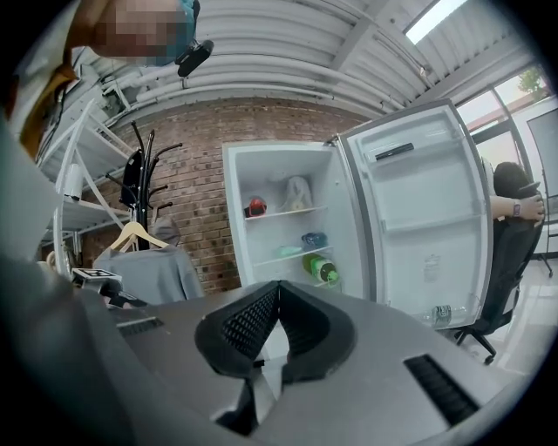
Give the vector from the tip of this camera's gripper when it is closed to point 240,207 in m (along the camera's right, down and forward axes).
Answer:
(-0.118, -0.093, 0.295)

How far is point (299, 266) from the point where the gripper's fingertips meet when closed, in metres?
0.80

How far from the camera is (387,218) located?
14.45 inches

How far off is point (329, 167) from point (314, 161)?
7.3 centimetres

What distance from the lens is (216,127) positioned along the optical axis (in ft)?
3.10

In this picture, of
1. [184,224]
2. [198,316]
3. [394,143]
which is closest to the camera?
[198,316]

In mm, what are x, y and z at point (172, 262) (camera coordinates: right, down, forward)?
(-410, 160, 408)

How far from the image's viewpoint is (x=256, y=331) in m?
0.08

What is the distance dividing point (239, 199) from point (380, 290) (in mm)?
590

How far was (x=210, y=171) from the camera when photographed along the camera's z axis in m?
0.90

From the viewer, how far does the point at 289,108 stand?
1.13 metres

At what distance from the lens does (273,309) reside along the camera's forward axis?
0.312 ft

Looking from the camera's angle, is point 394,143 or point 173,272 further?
point 173,272

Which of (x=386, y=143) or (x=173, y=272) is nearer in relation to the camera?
(x=386, y=143)

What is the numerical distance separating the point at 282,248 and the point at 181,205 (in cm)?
79.4

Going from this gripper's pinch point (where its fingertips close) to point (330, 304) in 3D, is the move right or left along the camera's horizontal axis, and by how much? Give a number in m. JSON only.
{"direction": "right", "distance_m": 0.036}

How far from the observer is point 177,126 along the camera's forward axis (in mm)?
858

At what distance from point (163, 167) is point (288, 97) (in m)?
1.41

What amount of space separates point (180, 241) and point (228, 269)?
39.9 cm

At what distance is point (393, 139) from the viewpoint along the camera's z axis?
0.32 meters

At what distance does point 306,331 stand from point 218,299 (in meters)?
0.06

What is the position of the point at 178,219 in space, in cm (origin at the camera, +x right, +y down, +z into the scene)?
(-73.1, -0.3, 81.4)

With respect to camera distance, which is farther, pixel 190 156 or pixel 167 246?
pixel 190 156

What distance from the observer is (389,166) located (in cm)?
34.4

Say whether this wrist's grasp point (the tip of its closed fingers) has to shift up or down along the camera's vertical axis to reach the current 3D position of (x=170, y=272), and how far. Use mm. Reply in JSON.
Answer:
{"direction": "down", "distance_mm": 141}

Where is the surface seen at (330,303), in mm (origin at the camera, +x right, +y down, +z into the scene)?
(30, 50, 69)

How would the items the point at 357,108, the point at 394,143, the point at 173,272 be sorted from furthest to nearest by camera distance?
1. the point at 357,108
2. the point at 173,272
3. the point at 394,143
